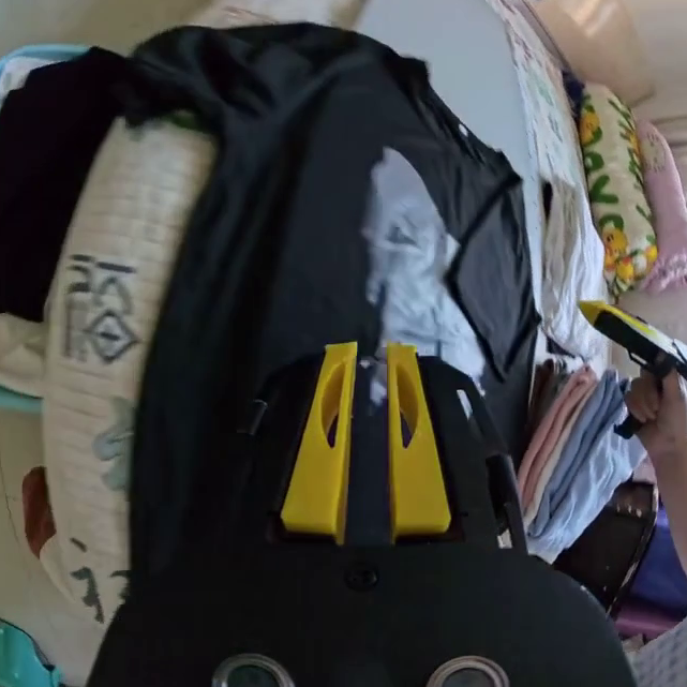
[request] Looking at this photo, would you say the spot at pixel (637, 301) is nearer to the camera than the spot at pixel (522, 155)? Return a boolean.
[reply] False
[request] Please report the distance between the lens and the spot at pixel (333, 87). (in inches)
[reply] 9.3 inches.
[request] So how far away from us is the spot at pixel (541, 341) in this picture, in inches?
[reply] 20.6 inches from the camera.
[request] I'd like to know which is nearer the camera: the spot at pixel (330, 307) or the spot at pixel (238, 221).
[reply] The spot at pixel (238, 221) is nearer.
[request] What's the straight distance from the spot at pixel (238, 221) over to the spot at pixel (541, 341), in inches?
[reply] My estimate is 22.8 inches.
[request] Please determine how far apart the spot at pixel (158, 265) and the spot at pixel (330, 307) are. (in inches)
[reply] They're about 5.3 inches apart.
